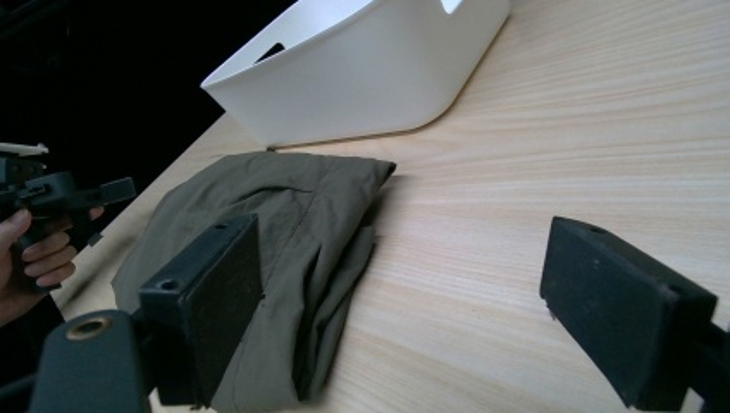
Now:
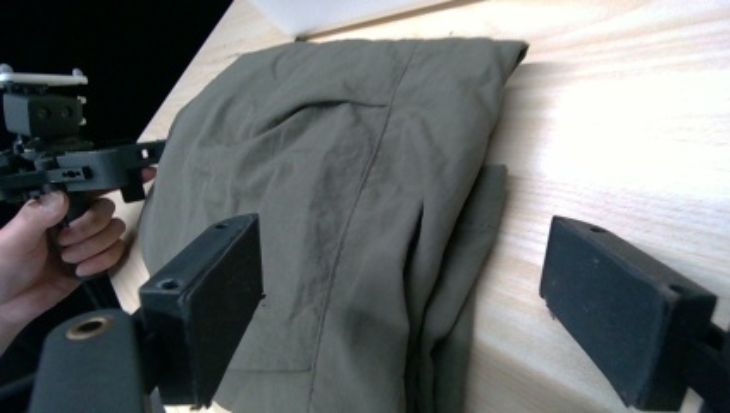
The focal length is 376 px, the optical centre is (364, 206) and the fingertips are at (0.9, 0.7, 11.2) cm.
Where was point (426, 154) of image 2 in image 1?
[327, 217]
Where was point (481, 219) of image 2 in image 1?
[356, 256]
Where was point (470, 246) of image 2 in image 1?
[348, 271]
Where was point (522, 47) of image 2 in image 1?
[391, 165]
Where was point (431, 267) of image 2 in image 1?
[321, 280]
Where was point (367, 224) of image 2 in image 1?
[290, 256]
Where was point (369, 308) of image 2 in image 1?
[281, 303]
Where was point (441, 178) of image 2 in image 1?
[332, 230]
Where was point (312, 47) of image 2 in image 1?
[275, 155]
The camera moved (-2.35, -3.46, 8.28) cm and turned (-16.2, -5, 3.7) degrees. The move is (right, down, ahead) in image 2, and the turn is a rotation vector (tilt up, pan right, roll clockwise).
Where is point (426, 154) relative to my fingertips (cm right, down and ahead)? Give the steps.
In image 1: (327, 217)
Lens distortion: small
Corrected for the turn = (327, 217) rotated by (16.2, 5, -3.7) degrees = (357, 110)
Shift in x = 357 - 426 = -69 px
Pixels from centre = 357 - 364 = -7 px
Depth = (focal length · move right - pixels from centre · move ahead) / shift = (376 · (-2.35) - (-7) · 8.28) / (-69) = (-883.6 - (-57.96)) / (-69) = -825.64 / (-69) = 12.0 cm
Right of the camera = (x - centre x) · depth / focal length = (426 - 364) · 12.0 / 376 = 2.0 cm
Down from the camera = (y - centre y) · depth / focal length = (154 - 206) · 12.0 / 376 = -1.7 cm
Offset = (right, down, depth) - fingertips = (2.0, -1.7, 12.0) - (0.9, 0.7, 11.2) = (1.1, -2.4, 0.8) cm
Between the fingers? no
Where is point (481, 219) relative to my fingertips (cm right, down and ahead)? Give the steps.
In image 1: (356, 256)
Lens distortion: small
Corrected for the turn = (356, 256) rotated by (16.2, 5, -3.7) degrees = (389, 148)
Shift in x = 389 - 481 = -92 px
Pixels from centre = 389 - 364 = 25 px
Depth = (focal length · move right - pixels from centre · move ahead) / shift = (376 · (-2.35) - 25 · 8.28) / (-92) = (-883.6 - 207) / (-92) = -1090.6 / (-92) = 11.9 cm
Right of the camera = (x - centre x) · depth / focal length = (481 - 364) · 11.9 / 376 = 3.7 cm
Down from the camera = (y - centre y) · depth / focal length = (219 - 206) · 11.9 / 376 = 0.4 cm
Offset = (right, down, depth) - fingertips = (3.7, 0.4, 11.9) - (0.9, 0.7, 11.2) = (2.8, -0.3, 0.7) cm
Between the fingers? maybe
